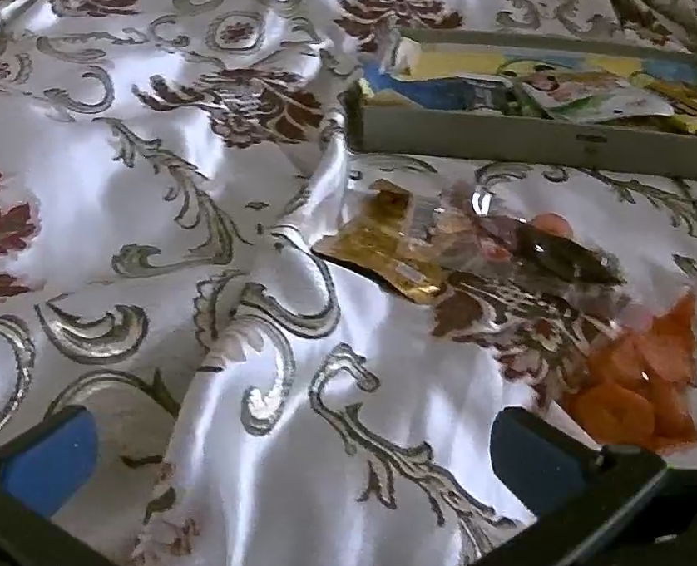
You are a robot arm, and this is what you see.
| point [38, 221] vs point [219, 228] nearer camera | Point [38, 221] |
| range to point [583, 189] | 16 inches |
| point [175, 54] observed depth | 21 inches |
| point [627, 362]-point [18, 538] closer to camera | Point [18, 538] |
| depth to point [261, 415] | 8 inches |
